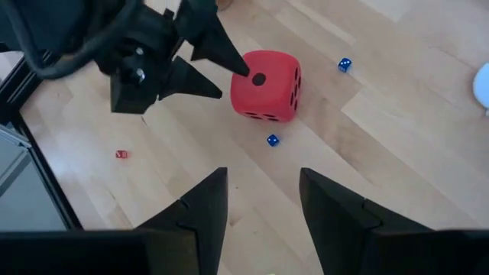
From the camera, how far is the red die seen at <265, 92>?
A: 59cm
B: 30cm
C: 15cm
Answer: B
In this wrist-cam shot, is the small blue die seen at <345, 63> on the left or the right side of the fingers?
A: right
B: left
Answer: A
gripper pushed 40cm where it points... still short of the small blue die seen at <345, 63>?
A: Yes
B: No
Answer: B
With a tolerance of 4cm, is the gripper pointed at the red die seen at <265, 92>?
A: Yes
B: No
Answer: A
